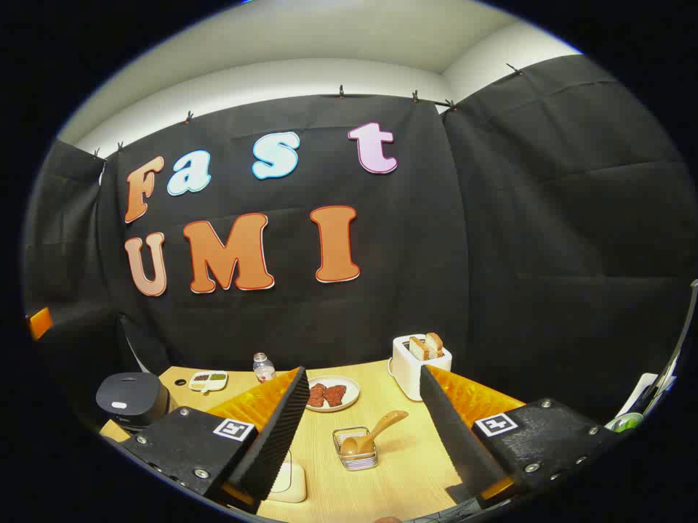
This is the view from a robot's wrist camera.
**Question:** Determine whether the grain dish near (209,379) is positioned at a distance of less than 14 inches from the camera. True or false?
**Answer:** false

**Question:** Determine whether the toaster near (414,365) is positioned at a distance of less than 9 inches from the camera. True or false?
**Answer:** false

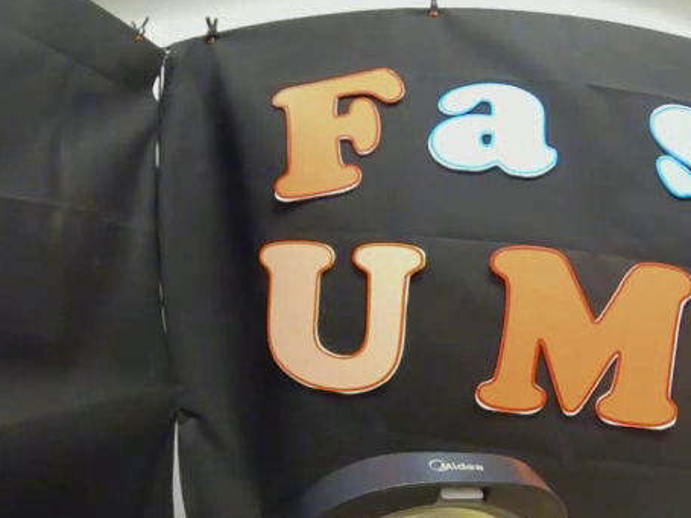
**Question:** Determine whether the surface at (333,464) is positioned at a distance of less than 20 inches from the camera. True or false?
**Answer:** false

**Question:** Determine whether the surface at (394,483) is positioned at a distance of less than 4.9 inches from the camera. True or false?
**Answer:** false

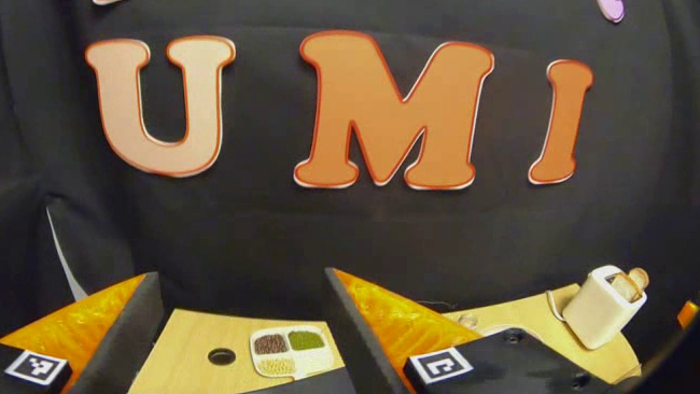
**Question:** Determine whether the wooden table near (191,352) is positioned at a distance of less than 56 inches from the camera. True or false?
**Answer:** true

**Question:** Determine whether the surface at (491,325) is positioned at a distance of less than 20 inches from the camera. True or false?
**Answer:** false

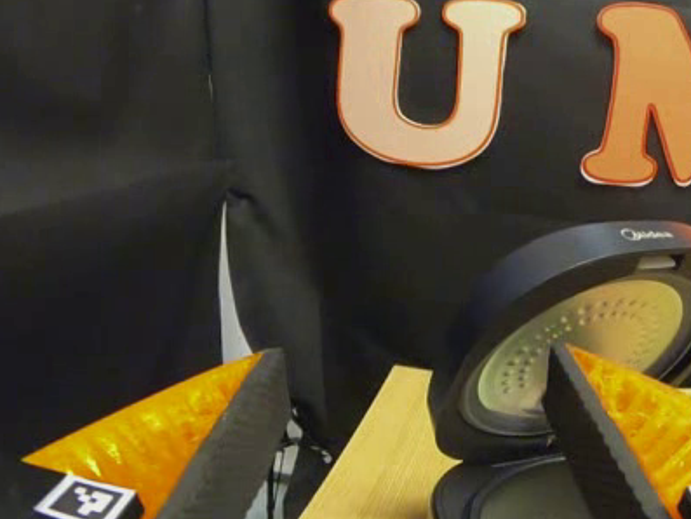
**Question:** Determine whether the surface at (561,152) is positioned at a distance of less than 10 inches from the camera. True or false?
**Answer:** false

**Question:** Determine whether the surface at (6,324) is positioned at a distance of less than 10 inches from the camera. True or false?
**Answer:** false

